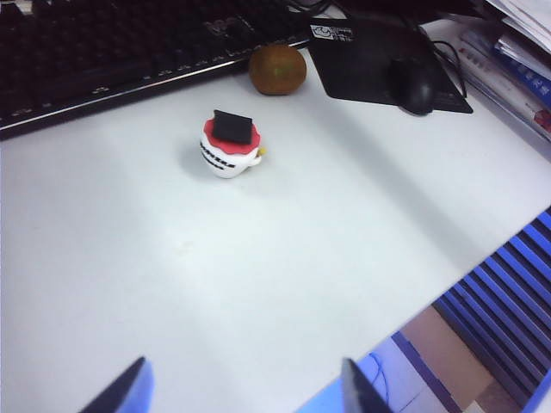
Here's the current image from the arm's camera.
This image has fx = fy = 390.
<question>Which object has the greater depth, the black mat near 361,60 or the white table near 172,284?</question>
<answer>The black mat</answer>
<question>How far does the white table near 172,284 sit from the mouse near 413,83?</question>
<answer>43.5 centimeters</answer>
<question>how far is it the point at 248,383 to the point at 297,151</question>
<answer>25.1 centimeters</answer>
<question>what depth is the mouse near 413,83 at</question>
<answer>55.0 centimeters</answer>
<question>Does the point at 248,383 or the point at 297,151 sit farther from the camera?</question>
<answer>The point at 297,151</answer>
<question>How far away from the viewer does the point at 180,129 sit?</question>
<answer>40.3 centimeters</answer>
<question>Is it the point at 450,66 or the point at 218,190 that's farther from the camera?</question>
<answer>The point at 450,66</answer>
